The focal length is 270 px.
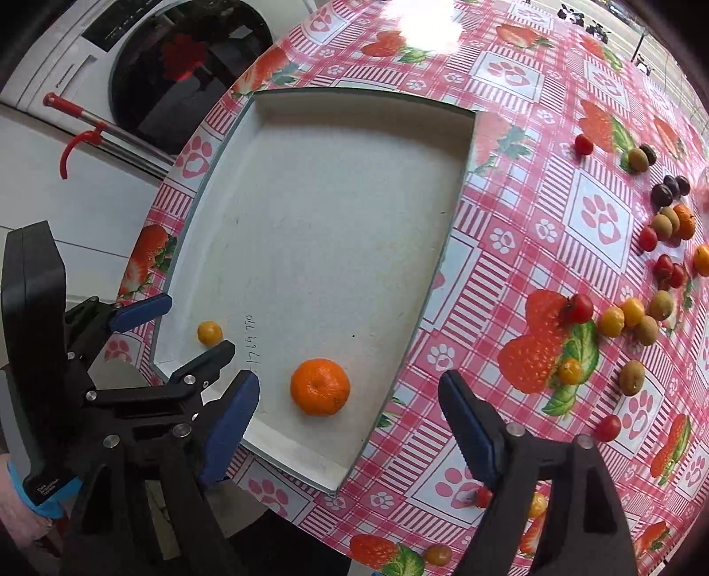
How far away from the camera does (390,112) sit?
0.661ft

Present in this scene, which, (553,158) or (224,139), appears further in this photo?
(224,139)

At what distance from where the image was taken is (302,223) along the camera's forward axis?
0.22 meters

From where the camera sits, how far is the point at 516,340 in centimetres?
17.2

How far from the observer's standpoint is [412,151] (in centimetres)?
20.1

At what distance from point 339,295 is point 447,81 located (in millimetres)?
250

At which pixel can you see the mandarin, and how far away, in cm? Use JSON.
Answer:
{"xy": [320, 387], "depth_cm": 18.6}

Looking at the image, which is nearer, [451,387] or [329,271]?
[451,387]

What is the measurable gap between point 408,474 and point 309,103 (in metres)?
0.35

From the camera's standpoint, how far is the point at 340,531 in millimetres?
190

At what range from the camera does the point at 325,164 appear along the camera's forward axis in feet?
0.72

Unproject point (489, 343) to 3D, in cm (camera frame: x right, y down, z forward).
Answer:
(10.3, 3.0, 17.8)

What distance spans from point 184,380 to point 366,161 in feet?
0.69

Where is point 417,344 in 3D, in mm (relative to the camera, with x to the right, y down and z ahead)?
(51, 31, 192)

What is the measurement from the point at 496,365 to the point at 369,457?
0.12m

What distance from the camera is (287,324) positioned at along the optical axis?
0.706 ft

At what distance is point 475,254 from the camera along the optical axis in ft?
0.61

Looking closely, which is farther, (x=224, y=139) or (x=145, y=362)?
(x=145, y=362)
